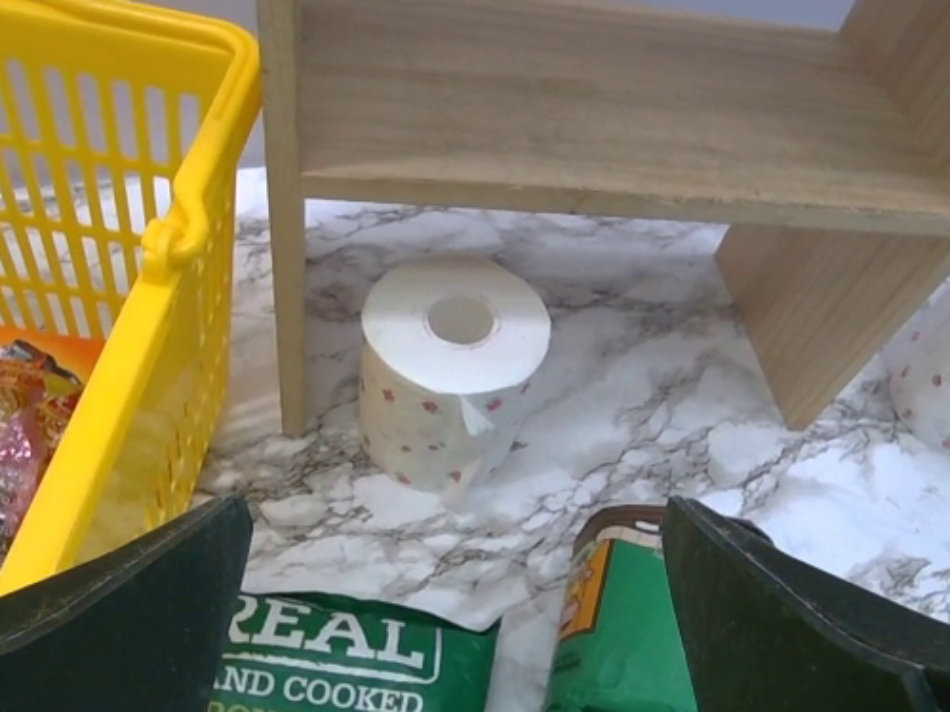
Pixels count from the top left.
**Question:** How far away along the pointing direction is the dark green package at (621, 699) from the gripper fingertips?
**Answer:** roughly 0.042 meters

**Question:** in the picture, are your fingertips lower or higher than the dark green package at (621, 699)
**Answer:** higher

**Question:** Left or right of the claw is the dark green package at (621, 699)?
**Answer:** right

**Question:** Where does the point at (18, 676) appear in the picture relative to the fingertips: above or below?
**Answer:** below

